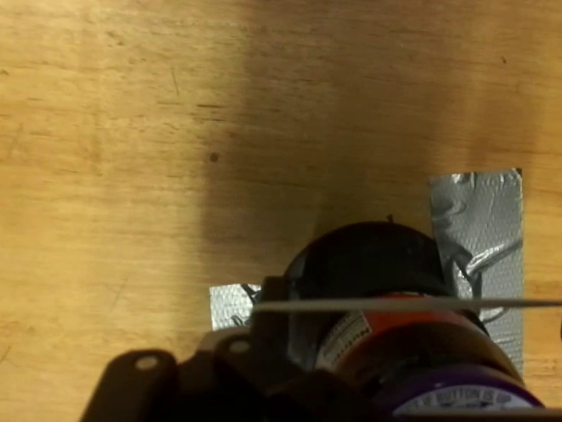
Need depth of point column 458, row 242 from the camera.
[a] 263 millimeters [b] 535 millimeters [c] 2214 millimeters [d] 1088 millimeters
a

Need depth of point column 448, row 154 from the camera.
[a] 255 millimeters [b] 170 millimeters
a

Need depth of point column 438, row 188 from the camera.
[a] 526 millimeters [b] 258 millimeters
b

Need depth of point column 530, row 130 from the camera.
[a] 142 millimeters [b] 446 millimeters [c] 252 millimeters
c

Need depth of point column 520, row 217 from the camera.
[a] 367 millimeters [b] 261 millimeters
b

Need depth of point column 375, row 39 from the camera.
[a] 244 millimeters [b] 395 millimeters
a

